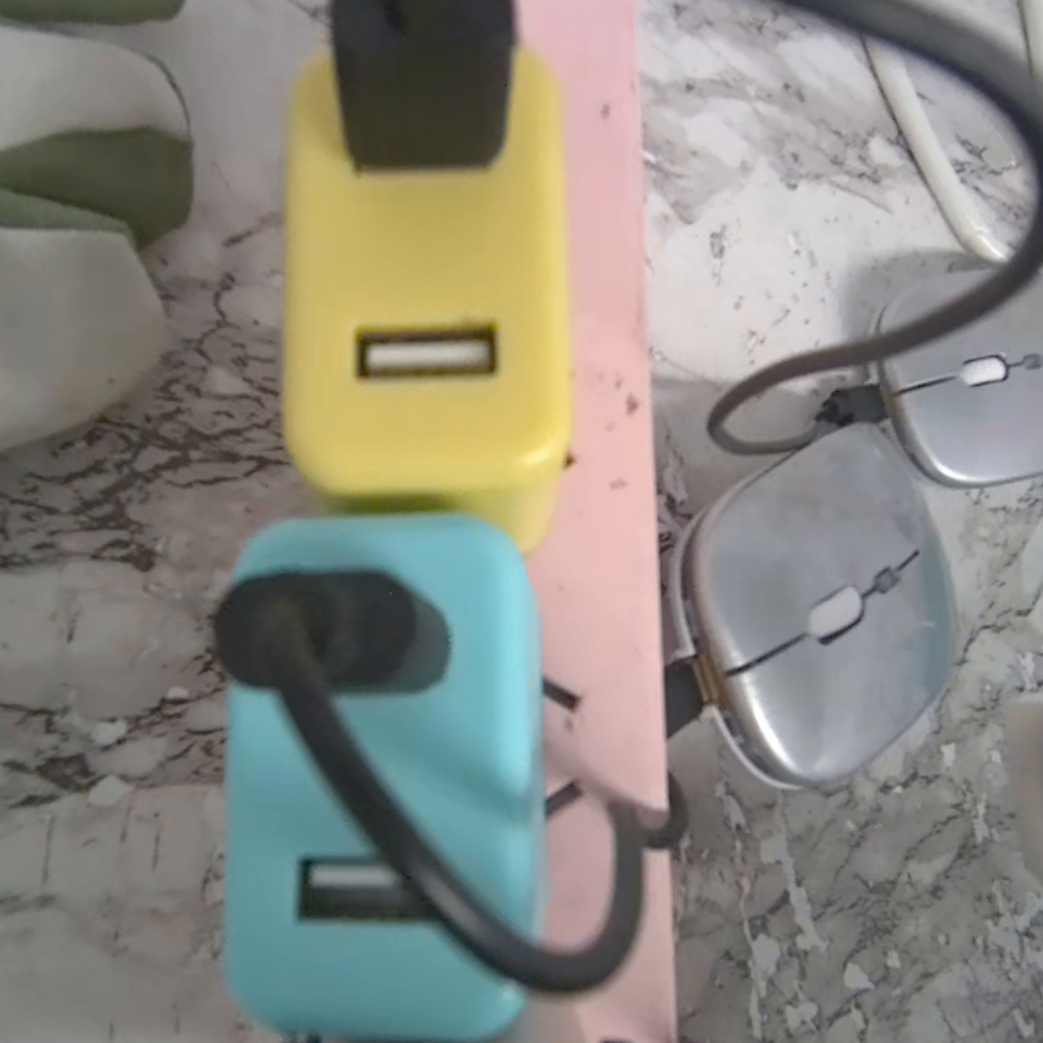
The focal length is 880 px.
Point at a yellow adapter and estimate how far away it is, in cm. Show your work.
Pixel: (425, 261)
Edges: (285, 301), (569, 298)
Size in pixels = sqrt((569 - 285)^2 + (301 - 298)^2) = 284 px
Physical size ≈ 2.4 cm
Distance = focal length * physical size / size in pixels = 880 * 2.4 / 284 = 7.4 cm
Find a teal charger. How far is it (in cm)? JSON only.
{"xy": [338, 962], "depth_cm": 6.9}
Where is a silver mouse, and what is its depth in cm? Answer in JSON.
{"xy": [816, 619], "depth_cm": 16.7}
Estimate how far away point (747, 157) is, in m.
0.239
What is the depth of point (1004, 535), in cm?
26.5
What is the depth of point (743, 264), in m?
0.230
